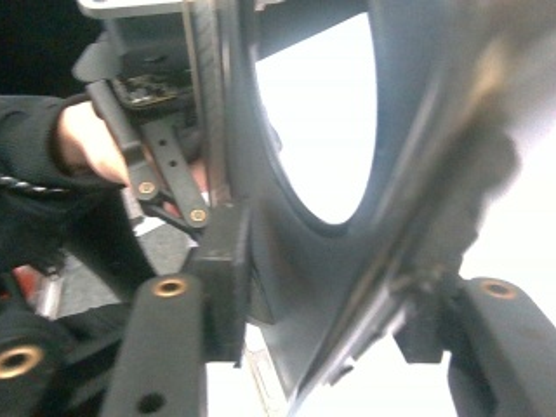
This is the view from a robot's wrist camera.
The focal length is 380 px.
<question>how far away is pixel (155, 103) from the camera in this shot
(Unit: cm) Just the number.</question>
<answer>14.7</answer>
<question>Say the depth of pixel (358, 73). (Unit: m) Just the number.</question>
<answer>0.377</answer>
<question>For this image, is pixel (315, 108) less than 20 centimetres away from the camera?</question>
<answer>nope</answer>
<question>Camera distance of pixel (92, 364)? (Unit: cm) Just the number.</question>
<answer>5.9</answer>
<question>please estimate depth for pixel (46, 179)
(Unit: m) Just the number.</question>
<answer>0.247</answer>
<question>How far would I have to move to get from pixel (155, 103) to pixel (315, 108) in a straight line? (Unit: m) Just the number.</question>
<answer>0.243</answer>
